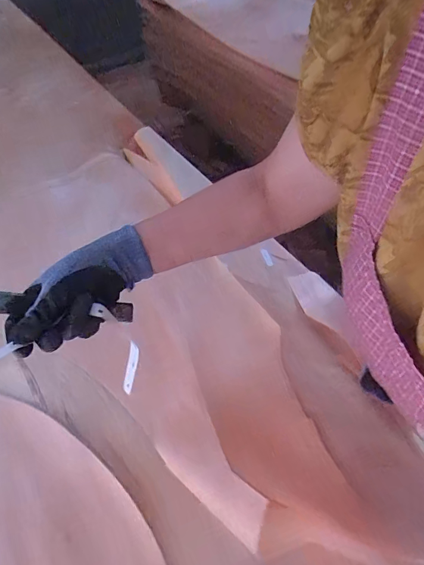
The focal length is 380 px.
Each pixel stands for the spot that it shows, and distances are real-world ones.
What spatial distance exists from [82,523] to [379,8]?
532mm

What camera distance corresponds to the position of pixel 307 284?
0.631 meters

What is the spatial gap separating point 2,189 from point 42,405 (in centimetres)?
86.3

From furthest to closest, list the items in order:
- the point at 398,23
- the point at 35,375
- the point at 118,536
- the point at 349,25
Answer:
the point at 35,375 → the point at 118,536 → the point at 349,25 → the point at 398,23

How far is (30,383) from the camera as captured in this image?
1.634 feet

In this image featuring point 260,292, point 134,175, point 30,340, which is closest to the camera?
point 30,340

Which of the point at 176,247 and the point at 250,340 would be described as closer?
the point at 176,247

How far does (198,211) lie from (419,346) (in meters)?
0.274

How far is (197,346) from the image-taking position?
0.532 m

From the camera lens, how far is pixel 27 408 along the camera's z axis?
484mm

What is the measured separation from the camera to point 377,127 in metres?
0.246

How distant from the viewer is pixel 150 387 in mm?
502

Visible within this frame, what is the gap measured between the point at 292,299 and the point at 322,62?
0.396m

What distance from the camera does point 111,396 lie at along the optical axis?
498mm

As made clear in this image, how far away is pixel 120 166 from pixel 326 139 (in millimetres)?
557

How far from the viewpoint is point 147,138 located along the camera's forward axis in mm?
831

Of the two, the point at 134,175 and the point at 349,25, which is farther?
the point at 134,175

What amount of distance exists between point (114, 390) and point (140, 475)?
111 millimetres

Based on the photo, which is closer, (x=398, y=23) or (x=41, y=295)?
(x=398, y=23)

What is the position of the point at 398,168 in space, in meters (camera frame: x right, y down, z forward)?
(0.121, -0.075, 0.247)

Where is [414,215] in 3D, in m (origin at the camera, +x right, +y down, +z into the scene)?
(0.127, -0.042, 0.238)

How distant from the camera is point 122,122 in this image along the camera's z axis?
1.029 m

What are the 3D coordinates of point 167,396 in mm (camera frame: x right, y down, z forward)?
(-60, 152, 500)
